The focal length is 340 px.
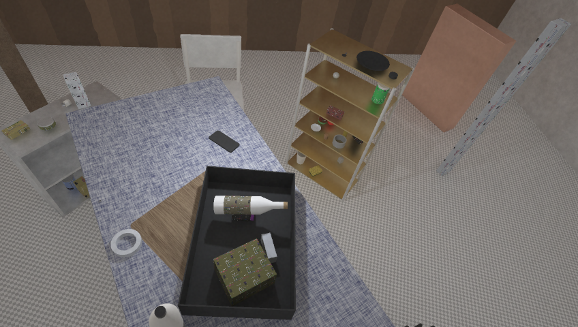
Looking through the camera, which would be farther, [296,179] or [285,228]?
[296,179]

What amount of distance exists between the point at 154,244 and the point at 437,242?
6.721 ft

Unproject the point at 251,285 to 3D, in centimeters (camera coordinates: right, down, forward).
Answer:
(-13.7, 44.2, 121.6)

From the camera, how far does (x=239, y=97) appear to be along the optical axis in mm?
2579

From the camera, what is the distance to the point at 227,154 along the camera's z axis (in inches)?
67.38

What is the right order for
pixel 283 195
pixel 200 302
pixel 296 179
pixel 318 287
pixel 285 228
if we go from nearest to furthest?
1. pixel 200 302
2. pixel 318 287
3. pixel 285 228
4. pixel 283 195
5. pixel 296 179

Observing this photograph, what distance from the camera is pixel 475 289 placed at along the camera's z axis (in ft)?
7.66

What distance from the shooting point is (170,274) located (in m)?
1.30

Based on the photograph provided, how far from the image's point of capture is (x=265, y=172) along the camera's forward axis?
1534 mm

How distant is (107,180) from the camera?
1.53 m

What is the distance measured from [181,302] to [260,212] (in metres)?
0.43

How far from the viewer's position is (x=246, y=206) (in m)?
1.37

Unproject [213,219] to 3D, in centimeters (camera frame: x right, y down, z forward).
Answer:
(-33.3, 24.3, 147.3)

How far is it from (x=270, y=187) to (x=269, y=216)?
6.45 inches

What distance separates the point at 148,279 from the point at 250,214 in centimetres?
46.2

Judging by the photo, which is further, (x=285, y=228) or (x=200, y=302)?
(x=285, y=228)

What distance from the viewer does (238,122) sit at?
1863mm

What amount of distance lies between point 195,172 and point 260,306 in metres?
0.70

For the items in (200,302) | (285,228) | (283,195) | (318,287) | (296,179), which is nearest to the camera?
(200,302)

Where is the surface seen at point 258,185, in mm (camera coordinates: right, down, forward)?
(-146, 106, 1614)

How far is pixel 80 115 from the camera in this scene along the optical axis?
5.750ft

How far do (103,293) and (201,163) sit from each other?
3.609 feet
